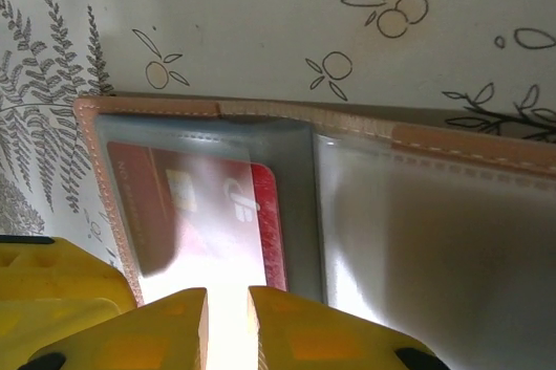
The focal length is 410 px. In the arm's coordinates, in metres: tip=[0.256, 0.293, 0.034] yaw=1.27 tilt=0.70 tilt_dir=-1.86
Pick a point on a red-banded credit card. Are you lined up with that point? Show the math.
Red-banded credit card: at (200, 213)
Spot straight below the gripper: (256, 279)
Offset right in the picture: about -0.017 m
Offset up in the picture: about 0.012 m
Picture right, in the arm's axes = (cos(yaw), sin(yaw)) = (cos(1.27), sin(1.27)) = (0.296, 0.955)
Picture up, in the arm's axes = (-sin(yaw), cos(yaw)) = (-0.955, 0.296)
Move = offset right * picture right + offset up * picture up = -0.017 * (0.296, 0.955) + 0.012 * (-0.955, 0.296) = (-0.016, -0.013) m
New position = tip + move = (0.256, 0.293) + (-0.016, -0.013) = (0.240, 0.280) m
Length of the move = sqrt((-0.016)^2 + (-0.013)^2) = 0.021 m
Lined up (within 0.02 m)? 0.021 >= 0.02, so no
